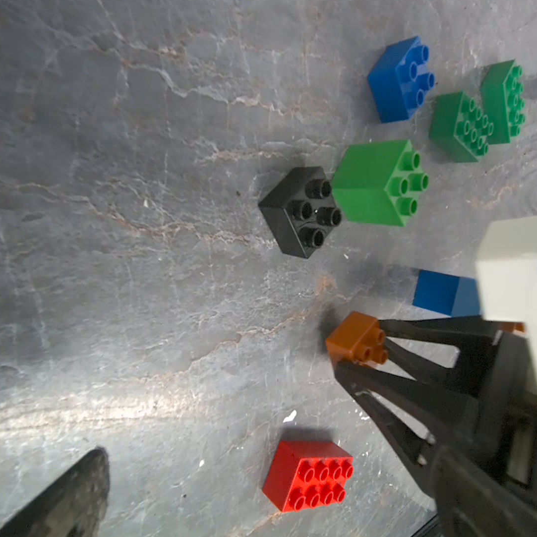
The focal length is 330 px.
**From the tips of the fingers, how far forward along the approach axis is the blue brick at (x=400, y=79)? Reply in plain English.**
Along the gripper's pointing direction, the blue brick at (x=400, y=79) lies ahead of the fingertips by 15.9 cm.

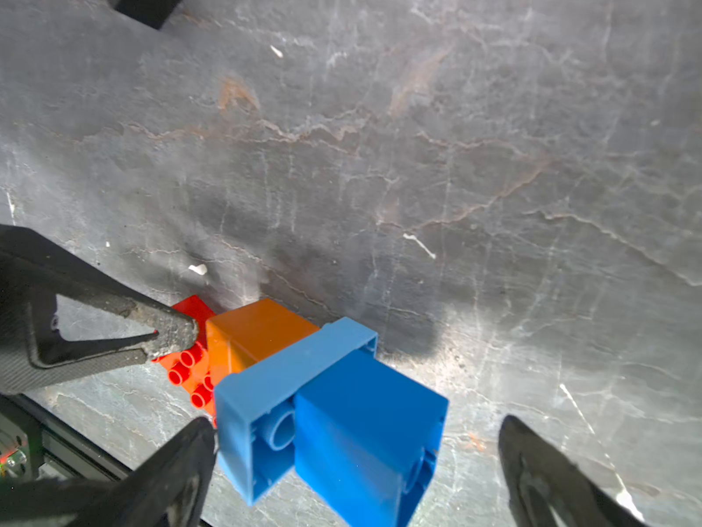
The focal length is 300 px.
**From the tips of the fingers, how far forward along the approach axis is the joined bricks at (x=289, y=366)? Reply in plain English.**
Along the gripper's pointing direction, the joined bricks at (x=289, y=366) lies ahead of the fingertips by 1.5 cm.

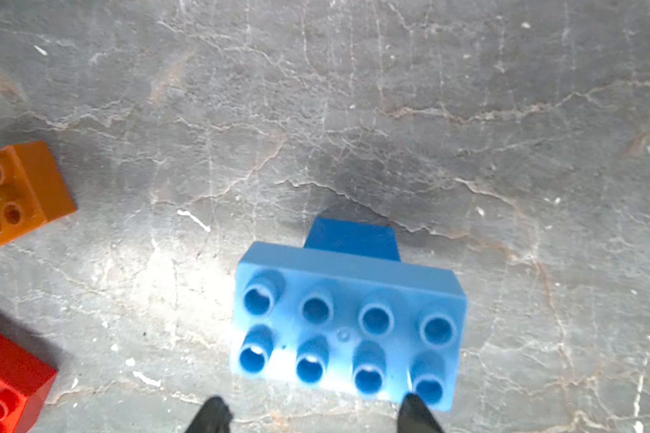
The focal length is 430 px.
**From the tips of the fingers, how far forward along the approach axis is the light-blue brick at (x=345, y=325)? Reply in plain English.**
Along the gripper's pointing direction, the light-blue brick at (x=345, y=325) lies ahead of the fingertips by 2.6 cm.

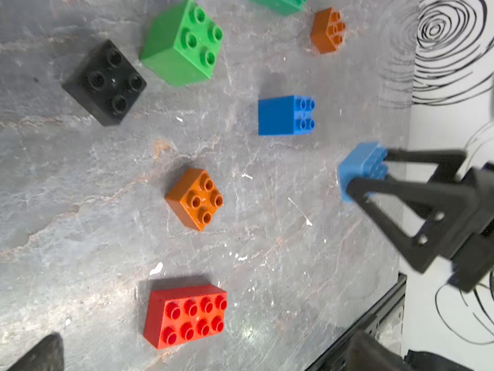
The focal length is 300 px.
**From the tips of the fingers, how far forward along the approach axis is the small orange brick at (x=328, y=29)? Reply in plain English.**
Along the gripper's pointing direction, the small orange brick at (x=328, y=29) lies ahead of the fingertips by 29.8 cm.

